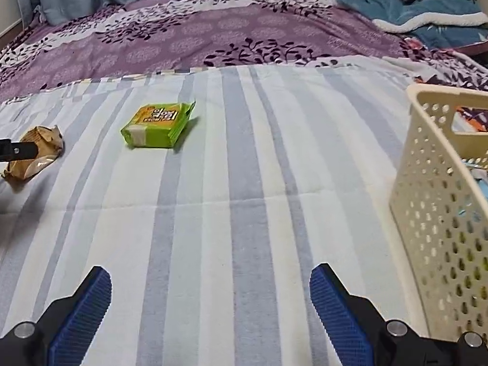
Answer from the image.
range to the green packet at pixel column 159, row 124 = 31 cm
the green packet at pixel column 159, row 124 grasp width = 7 cm
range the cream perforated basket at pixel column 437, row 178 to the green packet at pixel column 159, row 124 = 26 cm
